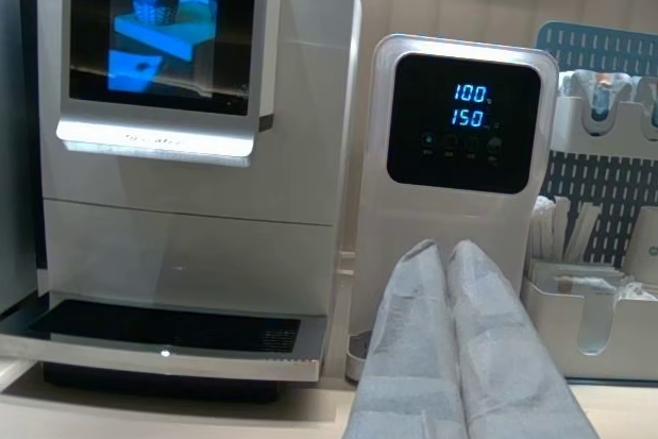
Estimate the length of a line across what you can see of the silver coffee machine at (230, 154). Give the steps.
Real size ≈ 29.3 cm
Edge pixels: (41, 134), (344, 167)
Size in the image = √((344 − 41)² + (167 − 134)²) = 305 px
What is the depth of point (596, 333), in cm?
78.6
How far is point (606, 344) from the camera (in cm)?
79.3
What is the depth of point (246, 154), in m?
0.570
